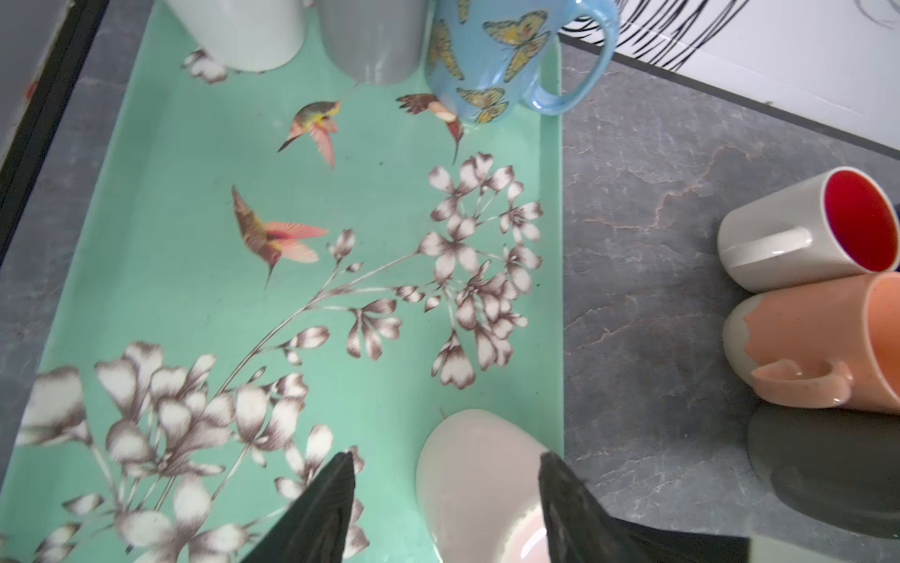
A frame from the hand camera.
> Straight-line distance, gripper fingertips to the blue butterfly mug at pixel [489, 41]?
about 22.6 centimetres
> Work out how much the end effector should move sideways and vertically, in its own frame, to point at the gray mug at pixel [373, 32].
left 4.8 centimetres, up 13.7 centimetres
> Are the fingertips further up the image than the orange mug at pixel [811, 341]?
no
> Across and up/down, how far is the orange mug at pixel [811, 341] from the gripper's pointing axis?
right 26.0 centimetres, down 4.4 centimetres
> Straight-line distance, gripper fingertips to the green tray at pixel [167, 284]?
about 20.9 centimetres
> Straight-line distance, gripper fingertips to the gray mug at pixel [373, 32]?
about 25.3 centimetres
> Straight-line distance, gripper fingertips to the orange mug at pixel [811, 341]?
about 28.9 centimetres
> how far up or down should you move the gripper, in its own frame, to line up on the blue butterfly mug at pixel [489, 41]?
up 12.8 centimetres
